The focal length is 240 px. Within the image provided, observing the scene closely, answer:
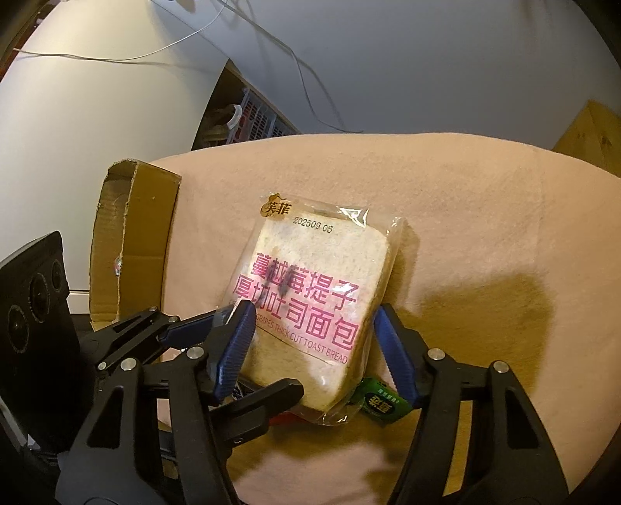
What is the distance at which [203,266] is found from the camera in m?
0.208

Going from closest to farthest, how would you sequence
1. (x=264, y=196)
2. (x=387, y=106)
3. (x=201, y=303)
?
(x=264, y=196), (x=201, y=303), (x=387, y=106)

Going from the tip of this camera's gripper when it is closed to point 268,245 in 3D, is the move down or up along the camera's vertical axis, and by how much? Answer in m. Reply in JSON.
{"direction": "up", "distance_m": 0.038}

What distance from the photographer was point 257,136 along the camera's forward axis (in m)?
0.690

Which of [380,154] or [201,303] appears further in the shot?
[201,303]

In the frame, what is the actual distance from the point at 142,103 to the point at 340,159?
0.449 metres

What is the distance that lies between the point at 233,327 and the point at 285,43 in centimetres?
60.5

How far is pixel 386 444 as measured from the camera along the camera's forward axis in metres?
0.124

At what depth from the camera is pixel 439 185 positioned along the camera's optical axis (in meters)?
0.130

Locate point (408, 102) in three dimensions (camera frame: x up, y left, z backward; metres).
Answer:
(0.409, -0.271, -0.541)

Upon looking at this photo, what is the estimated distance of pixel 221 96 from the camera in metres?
0.593

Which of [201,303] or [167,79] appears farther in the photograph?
[167,79]

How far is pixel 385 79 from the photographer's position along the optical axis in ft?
1.550

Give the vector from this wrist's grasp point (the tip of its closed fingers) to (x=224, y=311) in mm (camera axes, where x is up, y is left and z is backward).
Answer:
(-2, 54, -4)

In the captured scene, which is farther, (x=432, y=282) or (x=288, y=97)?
(x=288, y=97)

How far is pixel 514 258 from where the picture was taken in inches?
4.15

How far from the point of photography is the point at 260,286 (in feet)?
0.398

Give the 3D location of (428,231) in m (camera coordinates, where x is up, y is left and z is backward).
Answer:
(0.010, -0.070, -0.131)

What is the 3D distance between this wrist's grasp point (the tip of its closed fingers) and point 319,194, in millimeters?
82

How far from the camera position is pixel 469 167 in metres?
0.122

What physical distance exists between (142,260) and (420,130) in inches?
31.95

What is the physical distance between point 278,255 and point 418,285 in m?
0.083

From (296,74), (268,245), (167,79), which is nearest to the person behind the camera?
(268,245)

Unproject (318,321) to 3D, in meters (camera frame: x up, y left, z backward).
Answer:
(-0.033, -0.003, -0.105)

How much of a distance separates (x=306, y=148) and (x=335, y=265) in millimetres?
108

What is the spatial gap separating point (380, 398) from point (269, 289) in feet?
0.314

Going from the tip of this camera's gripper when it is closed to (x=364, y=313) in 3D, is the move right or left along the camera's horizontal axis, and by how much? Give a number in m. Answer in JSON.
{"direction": "right", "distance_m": 0.021}
